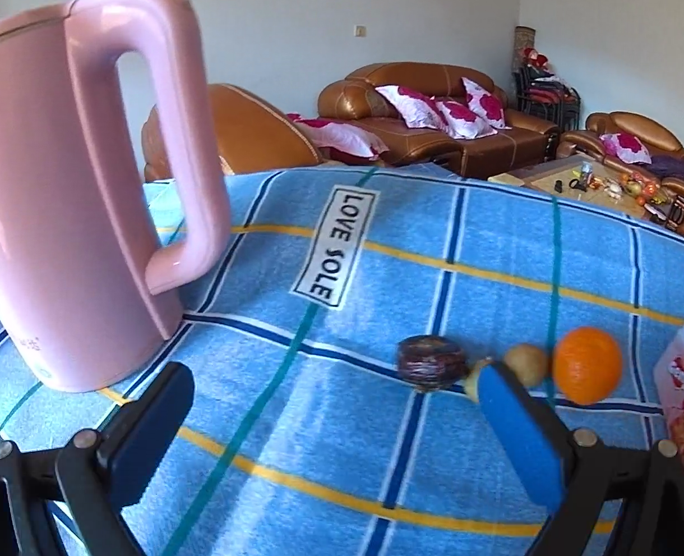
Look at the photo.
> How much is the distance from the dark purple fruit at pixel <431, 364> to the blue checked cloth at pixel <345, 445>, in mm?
57 mm
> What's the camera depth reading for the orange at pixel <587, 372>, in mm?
148 mm
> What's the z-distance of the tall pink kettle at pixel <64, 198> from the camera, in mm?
122 mm
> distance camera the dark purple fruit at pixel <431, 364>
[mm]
161 mm
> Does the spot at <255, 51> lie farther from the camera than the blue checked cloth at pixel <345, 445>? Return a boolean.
true
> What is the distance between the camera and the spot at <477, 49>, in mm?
2798 mm
